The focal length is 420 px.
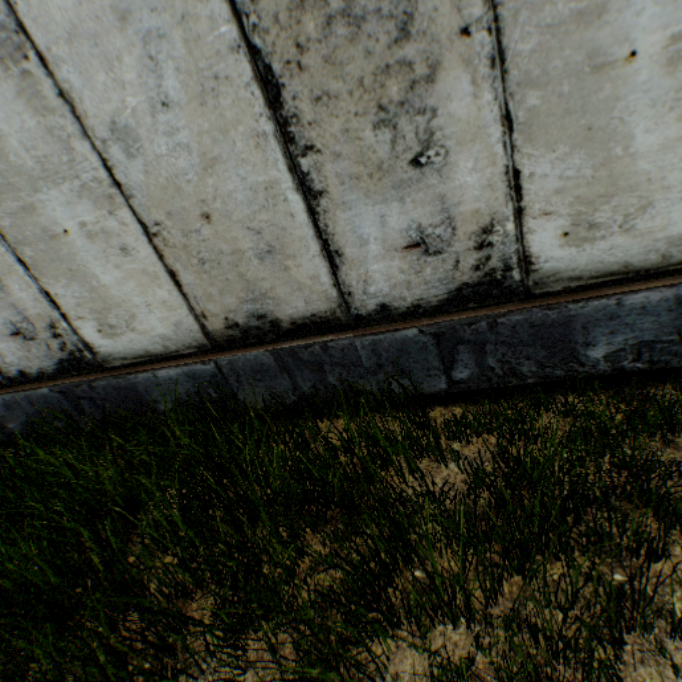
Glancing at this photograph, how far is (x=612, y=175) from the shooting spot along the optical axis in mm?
2194

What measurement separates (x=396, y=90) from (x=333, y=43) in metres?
0.40

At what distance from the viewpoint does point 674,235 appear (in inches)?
89.7

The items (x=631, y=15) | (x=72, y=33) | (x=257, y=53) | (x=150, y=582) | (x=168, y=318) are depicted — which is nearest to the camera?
(x=631, y=15)

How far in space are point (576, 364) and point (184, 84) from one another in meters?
3.04

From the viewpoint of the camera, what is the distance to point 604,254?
7.98 feet

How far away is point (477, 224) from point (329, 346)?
1.40m

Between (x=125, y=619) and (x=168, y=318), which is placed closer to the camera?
(x=125, y=619)

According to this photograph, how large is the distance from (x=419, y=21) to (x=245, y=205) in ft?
4.71

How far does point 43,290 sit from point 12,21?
1.90 m

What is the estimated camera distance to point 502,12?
194 centimetres

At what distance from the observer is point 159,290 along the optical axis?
11.1ft

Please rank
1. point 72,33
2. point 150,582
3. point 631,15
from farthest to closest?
point 150,582 > point 72,33 > point 631,15

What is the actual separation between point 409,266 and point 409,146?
74 centimetres

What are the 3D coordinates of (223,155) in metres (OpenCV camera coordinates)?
(-0.72, -1.14, 2.66)

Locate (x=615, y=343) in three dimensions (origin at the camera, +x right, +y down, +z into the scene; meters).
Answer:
(1.83, 0.02, 2.69)

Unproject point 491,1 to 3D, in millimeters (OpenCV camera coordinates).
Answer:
(712, -1592, 1926)

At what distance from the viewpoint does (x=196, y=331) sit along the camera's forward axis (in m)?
3.54

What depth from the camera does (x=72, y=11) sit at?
7.89ft

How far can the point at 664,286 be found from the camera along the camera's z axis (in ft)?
7.93

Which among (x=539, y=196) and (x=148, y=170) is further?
(x=148, y=170)

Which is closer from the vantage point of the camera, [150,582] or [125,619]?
[125,619]

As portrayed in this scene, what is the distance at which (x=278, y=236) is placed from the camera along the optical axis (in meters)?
2.88
